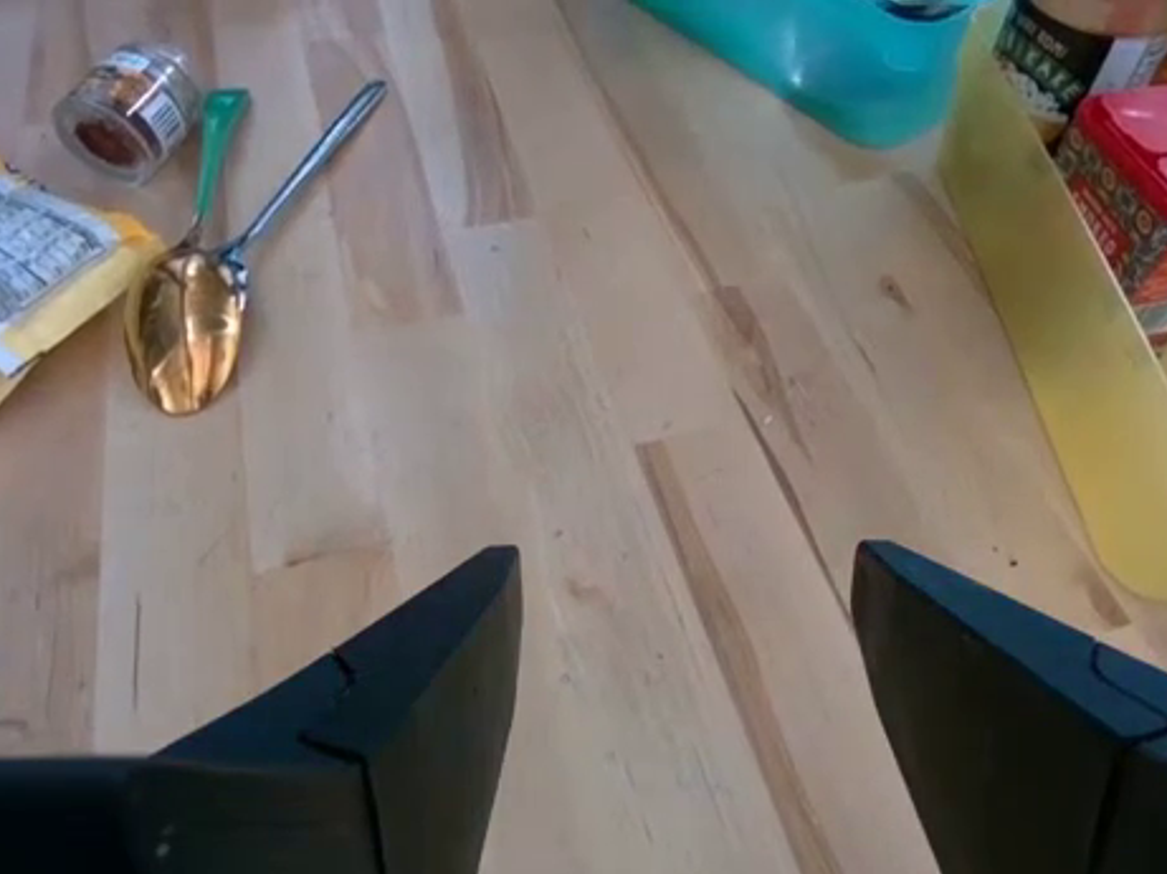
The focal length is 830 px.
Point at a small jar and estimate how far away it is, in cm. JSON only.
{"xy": [127, 105], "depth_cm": 34.3}
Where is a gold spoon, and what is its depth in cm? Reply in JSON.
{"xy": [193, 317], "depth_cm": 30.5}
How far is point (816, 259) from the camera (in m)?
0.354
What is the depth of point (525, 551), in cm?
27.1
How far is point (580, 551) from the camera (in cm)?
27.2
